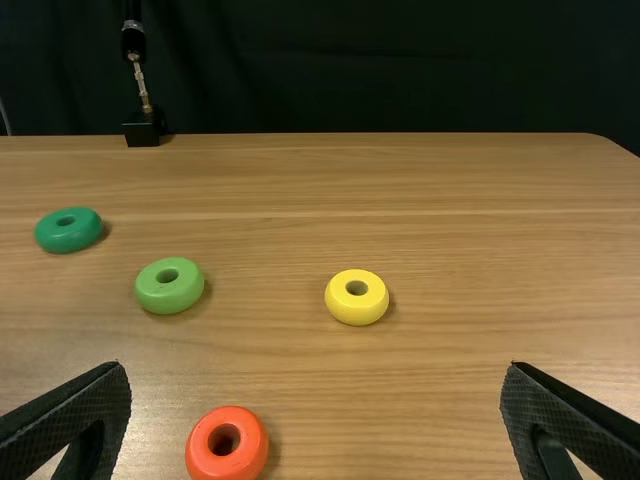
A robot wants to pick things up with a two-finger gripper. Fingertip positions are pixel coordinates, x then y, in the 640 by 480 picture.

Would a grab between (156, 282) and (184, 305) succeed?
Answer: No

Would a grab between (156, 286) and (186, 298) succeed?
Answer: No

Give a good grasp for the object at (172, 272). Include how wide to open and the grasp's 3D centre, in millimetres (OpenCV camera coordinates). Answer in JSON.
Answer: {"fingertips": [[124, 306], [216, 278]], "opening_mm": 74, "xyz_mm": [-114, 41, 315]}

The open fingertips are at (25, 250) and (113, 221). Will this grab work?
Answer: Yes

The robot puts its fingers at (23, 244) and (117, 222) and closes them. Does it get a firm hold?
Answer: Yes

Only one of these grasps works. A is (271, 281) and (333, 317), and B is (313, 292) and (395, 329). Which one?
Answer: B

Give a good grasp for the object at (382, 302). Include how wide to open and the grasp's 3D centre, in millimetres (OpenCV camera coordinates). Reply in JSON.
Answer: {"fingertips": [[312, 299], [400, 309]], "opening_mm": 69, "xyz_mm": [33, 49, 304]}

